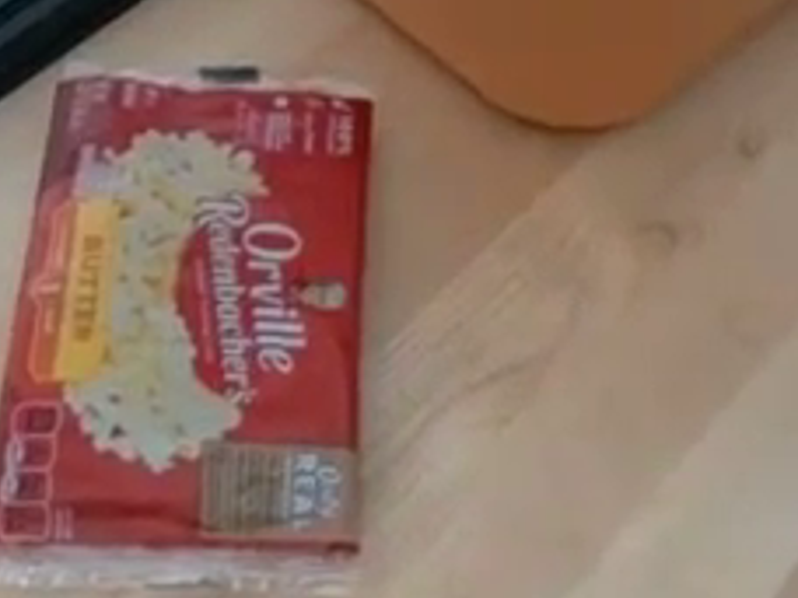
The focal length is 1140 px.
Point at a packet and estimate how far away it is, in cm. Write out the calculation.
Pixel: (176, 421)
Edge pixels: (10, 323), (360, 336)
Apparent size = sqrt((360 - 10)^2 + (336 - 323)^2) = 350 px
True size ≈ 10.2 cm
Distance = focal length * true size / apparent size = 1140 * 10.2 / 350 = 33.2 cm
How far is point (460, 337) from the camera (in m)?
0.357
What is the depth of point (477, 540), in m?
0.330
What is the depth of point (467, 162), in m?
0.385
